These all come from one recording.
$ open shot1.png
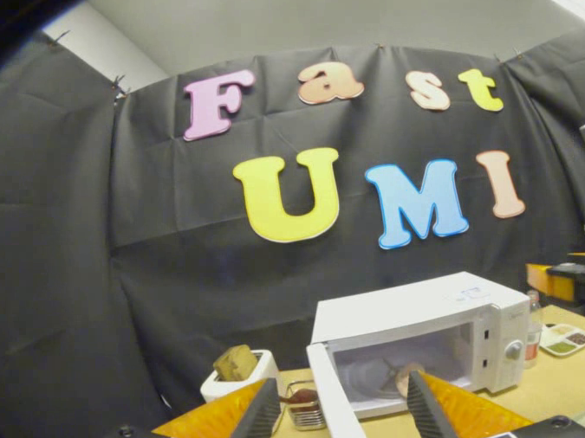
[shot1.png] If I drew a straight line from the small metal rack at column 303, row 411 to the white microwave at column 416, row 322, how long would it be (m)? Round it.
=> About 0.35m.
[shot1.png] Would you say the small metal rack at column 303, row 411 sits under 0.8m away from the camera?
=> Yes.
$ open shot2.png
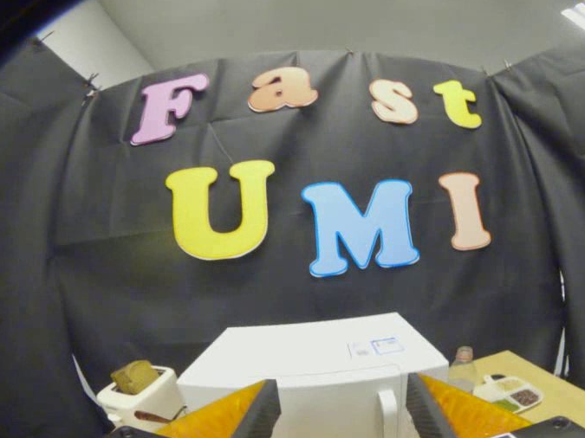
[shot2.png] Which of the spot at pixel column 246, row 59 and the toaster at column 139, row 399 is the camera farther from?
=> The spot at pixel column 246, row 59.
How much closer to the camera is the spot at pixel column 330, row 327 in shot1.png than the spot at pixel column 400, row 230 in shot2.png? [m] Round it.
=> 0.36m.
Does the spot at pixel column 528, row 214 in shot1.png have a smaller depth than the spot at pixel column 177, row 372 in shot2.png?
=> No.
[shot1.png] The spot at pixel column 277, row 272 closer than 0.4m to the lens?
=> No.
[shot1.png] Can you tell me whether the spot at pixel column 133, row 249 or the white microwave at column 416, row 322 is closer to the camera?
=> The white microwave at column 416, row 322.
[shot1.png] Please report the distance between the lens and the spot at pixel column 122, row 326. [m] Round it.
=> About 0.75m.
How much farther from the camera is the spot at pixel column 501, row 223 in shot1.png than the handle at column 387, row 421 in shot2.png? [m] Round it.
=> 0.61m.
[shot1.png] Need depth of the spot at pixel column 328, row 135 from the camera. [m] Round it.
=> About 1.00m.
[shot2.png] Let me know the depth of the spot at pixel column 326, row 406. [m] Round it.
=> About 0.32m.
